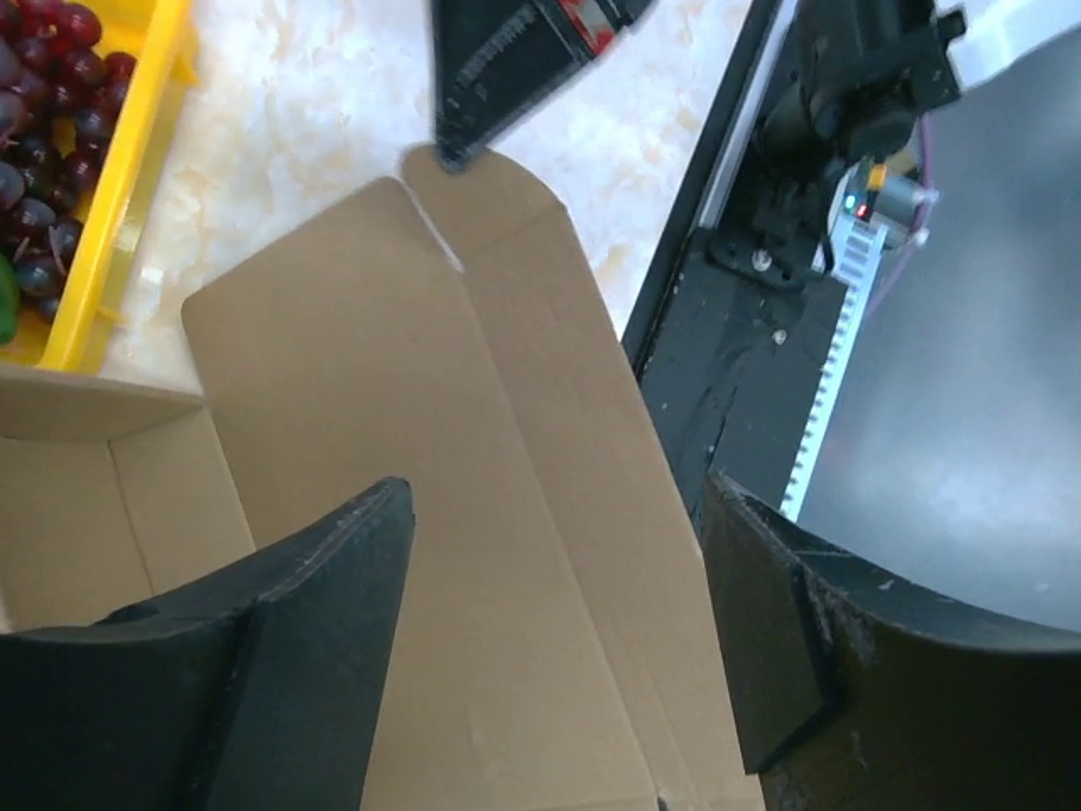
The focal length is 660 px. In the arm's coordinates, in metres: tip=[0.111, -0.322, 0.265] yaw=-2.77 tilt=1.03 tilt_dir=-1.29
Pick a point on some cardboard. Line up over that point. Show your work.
Cardboard: pixel (362, 353)
Spot straight below the gripper: (510, 498)
Error right in the image ~ -0.066 m
Error up in the image ~ 0.064 m
Image right, in the arm's axes = (cos(yaw), sin(yaw)) = (cos(-2.77), sin(-2.77)) = (-0.932, -0.363)
Image up, in the arm's axes = (-sin(yaw), cos(yaw)) = (0.363, -0.932)
Move = error right * image right + error up * image up = -0.066 * (-0.932, -0.363) + 0.064 * (0.363, -0.932) = (0.085, -0.036) m
New position = tip + move = (0.111, -0.322) + (0.085, -0.036) = (0.196, -0.358) m
Length of the move = sqrt(0.085**2 + (-0.036)**2) = 0.092 m
Lined up before the move (within 0.02 m)? 0.092 >= 0.02, so no
